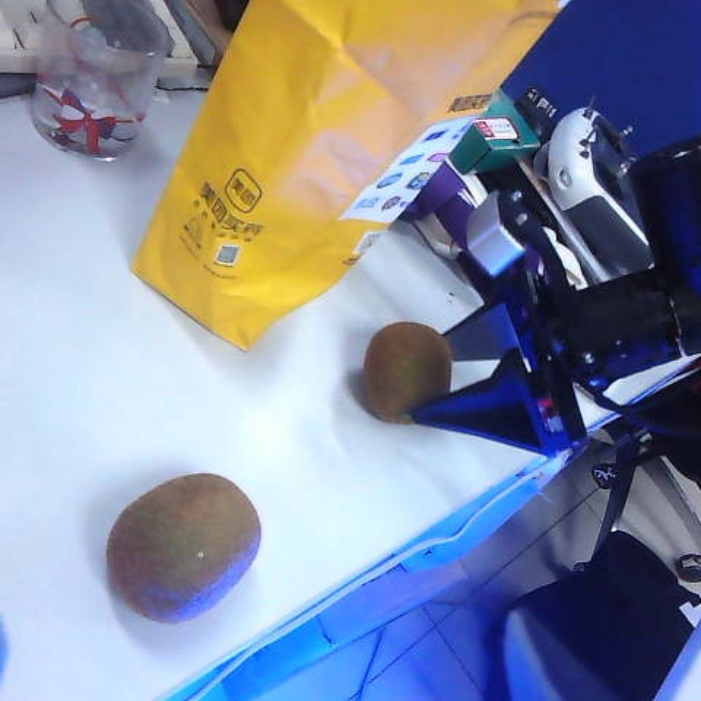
### Could you tell me the width of the kiwifruit near 181,546?
6.7 centimeters.

### The kiwifruit near 181,546 from the yellow paper bag near 341,101, distance?
20.9 centimeters.

